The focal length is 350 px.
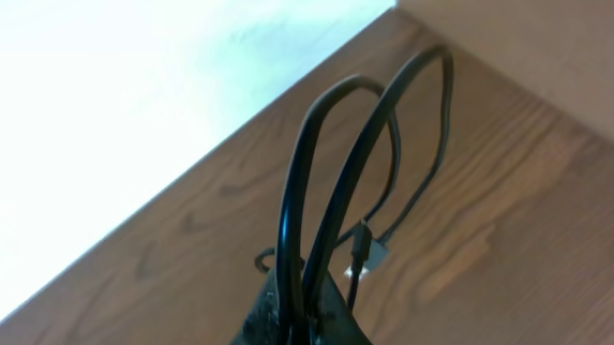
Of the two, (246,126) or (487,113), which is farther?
(246,126)

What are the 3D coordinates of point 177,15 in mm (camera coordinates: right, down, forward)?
(-142, -171, 371)

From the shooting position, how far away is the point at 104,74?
1.203 feet

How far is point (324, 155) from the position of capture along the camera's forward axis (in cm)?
48.7

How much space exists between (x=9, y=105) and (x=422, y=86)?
1.604ft

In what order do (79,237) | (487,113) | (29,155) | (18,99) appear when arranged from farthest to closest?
(79,237) > (487,113) > (29,155) > (18,99)

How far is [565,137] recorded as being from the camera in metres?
0.416

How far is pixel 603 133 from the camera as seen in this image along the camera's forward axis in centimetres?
40.7

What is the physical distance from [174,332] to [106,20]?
0.376m

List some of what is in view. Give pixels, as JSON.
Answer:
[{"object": "looped thin black cable", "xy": [293, 186]}]

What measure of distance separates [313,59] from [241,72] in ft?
0.409

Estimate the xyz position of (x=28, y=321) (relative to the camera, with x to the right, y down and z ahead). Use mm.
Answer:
(-425, 228, 502)

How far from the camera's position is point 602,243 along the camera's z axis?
1.201 feet

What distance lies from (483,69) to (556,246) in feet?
0.794

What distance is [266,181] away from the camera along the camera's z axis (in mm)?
496

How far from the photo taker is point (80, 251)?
1.706 feet

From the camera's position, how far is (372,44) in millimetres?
543

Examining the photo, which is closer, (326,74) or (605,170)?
(605,170)
